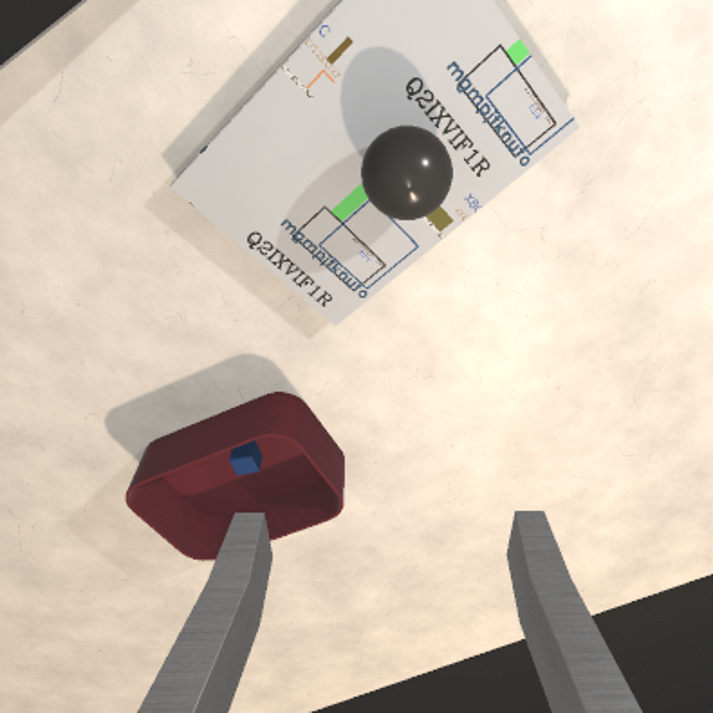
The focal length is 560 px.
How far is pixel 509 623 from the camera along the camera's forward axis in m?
0.741

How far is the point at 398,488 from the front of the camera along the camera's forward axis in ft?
1.912

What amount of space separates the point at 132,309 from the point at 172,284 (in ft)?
0.137

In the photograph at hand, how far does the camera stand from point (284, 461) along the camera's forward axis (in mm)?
555

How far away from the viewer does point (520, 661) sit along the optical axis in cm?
249.7

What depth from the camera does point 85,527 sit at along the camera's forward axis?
61.8cm

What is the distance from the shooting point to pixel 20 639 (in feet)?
2.448

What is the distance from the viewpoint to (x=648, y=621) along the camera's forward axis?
231.7 centimetres

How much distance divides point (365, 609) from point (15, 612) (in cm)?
41.0

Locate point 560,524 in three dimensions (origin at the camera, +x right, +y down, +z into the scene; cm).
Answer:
(22.8, 18.7, 61.9)

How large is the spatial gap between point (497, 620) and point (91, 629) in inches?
19.89

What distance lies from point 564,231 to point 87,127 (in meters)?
0.339

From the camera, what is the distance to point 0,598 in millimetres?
692

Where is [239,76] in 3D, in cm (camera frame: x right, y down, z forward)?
(-7.3, -17.7, 35.2)
